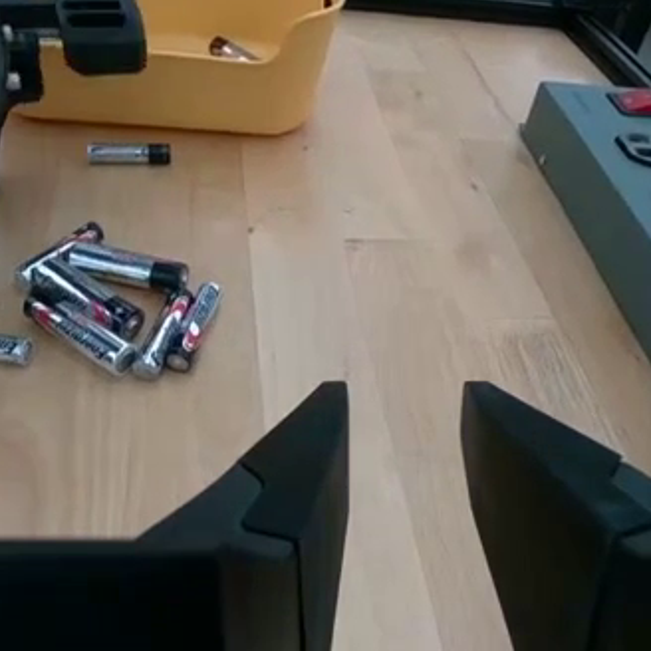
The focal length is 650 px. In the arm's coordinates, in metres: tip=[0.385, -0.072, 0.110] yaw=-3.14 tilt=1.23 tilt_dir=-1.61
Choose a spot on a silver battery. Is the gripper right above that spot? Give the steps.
Silver battery: pixel (149, 364)
Where the gripper would land: below the picture
Offset right in the picture ~ -0.072 m
Offset up in the picture ~ 0.094 m
Picture right, in the arm's axes = (cos(yaw), sin(yaw)) = (cos(-3.14), sin(-3.14)) = (-1.000, -0.002)
Picture up, in the arm's axes = (-sin(yaw), cos(yaw)) = (0.002, -1.000)
Move = offset right * picture right + offset up * picture up = -0.072 * (-1.000, -0.002) + 0.094 * (0.002, -1.000) = (0.072, -0.094) m
New position = tip + move = (0.385, -0.072) + (0.072, -0.094) = (0.457, -0.166) m
Distance to move = sqrt(0.072**2 + (-0.094)**2) = 0.118 m
Lined up (within 0.02 m)? 0.118 >= 0.02, so no
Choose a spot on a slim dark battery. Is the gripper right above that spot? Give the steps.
Slim dark battery: pixel (60, 284)
Where the gripper would land: below the picture
Offset right in the picture ~ -0.115 m
Offset up in the picture ~ 0.128 m
Picture right, in the arm's axes = (cos(yaw), sin(yaw)) = (cos(-3.14), sin(-3.14)) = (-1.000, -0.002)
Picture up, in the arm's axes = (-sin(yaw), cos(yaw)) = (0.002, -1.000)
Move = offset right * picture right + offset up * picture up = -0.115 * (-1.000, -0.002) + 0.128 * (0.002, -1.000) = (0.115, -0.128) m
New position = tip + move = (0.385, -0.072) + (0.115, -0.128) = (0.500, -0.200) m
Distance to move = sqrt(0.115**2 + (-0.128)**2) = 0.172 m
Lined up (within 0.02 m)? 0.172 >= 0.02, so no
